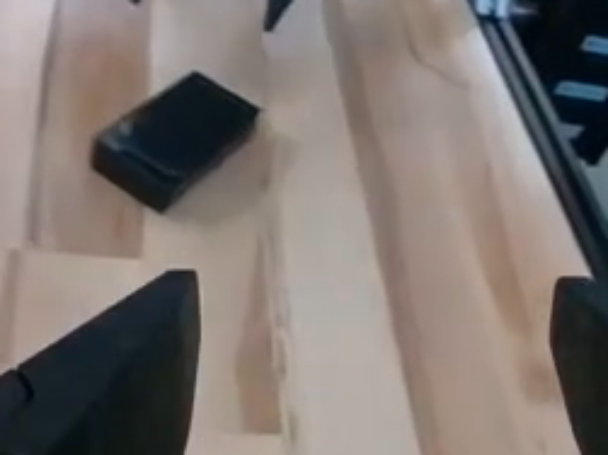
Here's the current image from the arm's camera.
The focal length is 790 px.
Operator: depth of point (207,366)
(Unit: m) Roughly is fine. Answer in JSON.
Robot: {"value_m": 0.25}
Operator: i need the depth for point (461,366)
(Unit: m) Roughly is fine. Answer in JSON.
Robot: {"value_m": 0.28}
Operator: Tell me how far it is between point (444,59) and point (461,366). (Unit: m) Roughly is fine. Answer in JSON.
Robot: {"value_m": 0.19}
Operator: For this image, determine the depth of point (444,59). (Unit: m) Roughly is fine. Answer in JSON.
Robot: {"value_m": 0.41}
